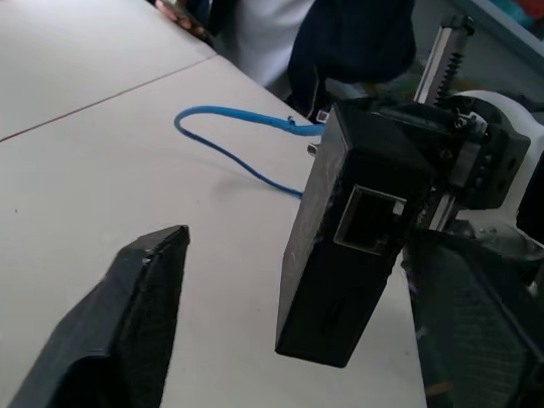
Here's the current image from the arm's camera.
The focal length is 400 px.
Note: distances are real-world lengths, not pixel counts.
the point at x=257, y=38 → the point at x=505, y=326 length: 0.839 m
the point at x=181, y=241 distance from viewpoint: 0.098 m
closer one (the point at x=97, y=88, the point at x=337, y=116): The point at x=337, y=116
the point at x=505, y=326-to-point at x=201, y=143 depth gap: 0.361 m
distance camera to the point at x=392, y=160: 0.085 m
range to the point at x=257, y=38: 0.818 m
